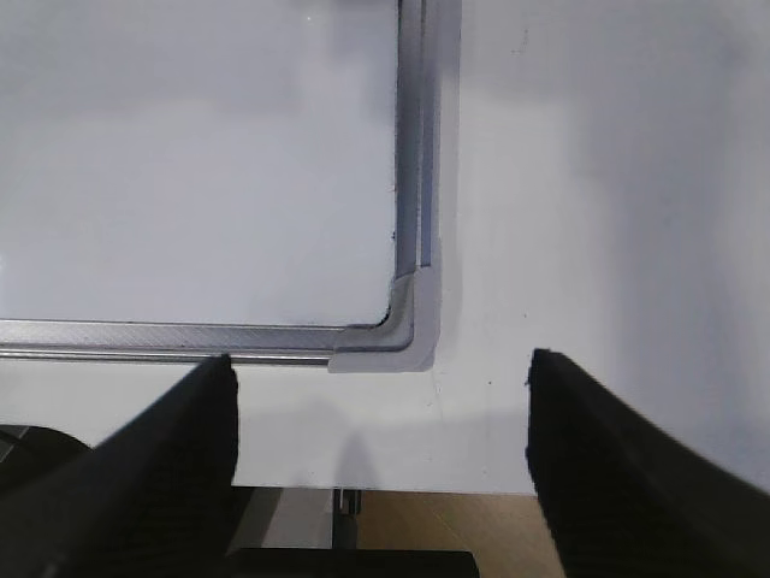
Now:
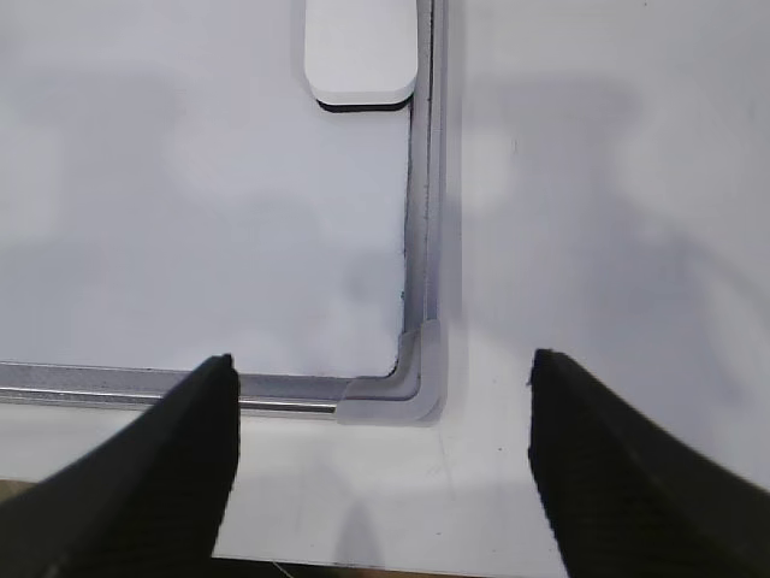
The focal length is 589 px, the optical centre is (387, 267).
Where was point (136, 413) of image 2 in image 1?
[127, 361]
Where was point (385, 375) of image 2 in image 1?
[377, 322]
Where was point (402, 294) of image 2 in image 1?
[393, 235]
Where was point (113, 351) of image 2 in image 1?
[90, 301]
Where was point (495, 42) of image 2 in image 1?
out of view
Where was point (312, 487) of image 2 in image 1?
[310, 423]
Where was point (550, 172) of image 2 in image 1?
[562, 72]
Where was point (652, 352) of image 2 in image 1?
[646, 285]
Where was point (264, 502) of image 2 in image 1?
[265, 438]
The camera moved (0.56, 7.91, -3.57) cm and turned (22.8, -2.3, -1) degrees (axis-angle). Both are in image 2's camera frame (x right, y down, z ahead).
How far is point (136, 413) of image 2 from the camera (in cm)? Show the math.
Same point in image 1: (127, 361)
Lens distortion: small
Without the rotation = (127, 361) rotated by (-22.8, 2.3, 1) degrees = (112, 623)
Parallax in y = 623 - 413 = 210 px
Pixels from centre = 623 - 267 = 356 px
Depth = (focal length * move down - pixels from centre * move ahead) / parallax = (589 * 7.91 - 356 * (-3.57)) / 210 = (4658.99 - (-1270.92)) / 210 = 5929.91 / 210 = 28.2 cm
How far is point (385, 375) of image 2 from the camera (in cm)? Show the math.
Same point in image 1: (377, 322)
Lens distortion: small
Without the rotation = (377, 322) rotated by (-22.8, 2.3, 1) degrees = (398, 582)
Parallax in y = 582 - 375 = 207 px
Pixels from centre = 582 - 267 = 315 px
Depth = (focal length * move down - pixels from centre * move ahead) / parallax = (589 * 7.91 - 315 * (-3.57)) / 207 = (4658.99 - (-1124.55)) / 207 = 5783.54 / 207 = 27.9 cm
